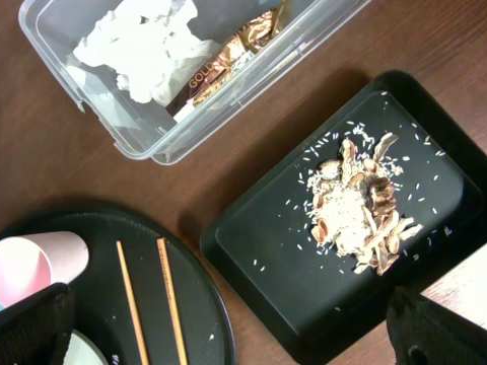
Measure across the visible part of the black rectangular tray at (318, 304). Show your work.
Actual size ≈ 27.4 cm
Edges: (255, 313), (463, 133)
Size in pixels = √((463 − 255)² + (313 − 133)²) = 275 px
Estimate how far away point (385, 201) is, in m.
0.35
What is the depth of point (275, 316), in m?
0.37
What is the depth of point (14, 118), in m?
0.42
